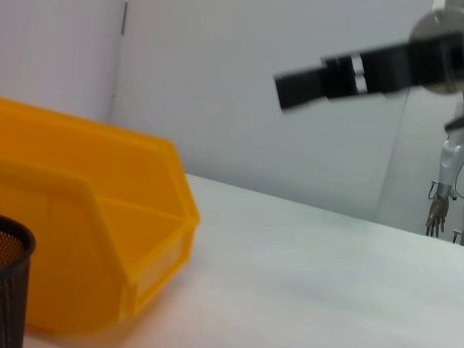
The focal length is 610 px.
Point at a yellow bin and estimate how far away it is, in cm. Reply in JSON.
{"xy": [96, 226], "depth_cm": 38.3}
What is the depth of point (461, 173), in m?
2.041
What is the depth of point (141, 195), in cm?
51.2
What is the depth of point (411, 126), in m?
2.679
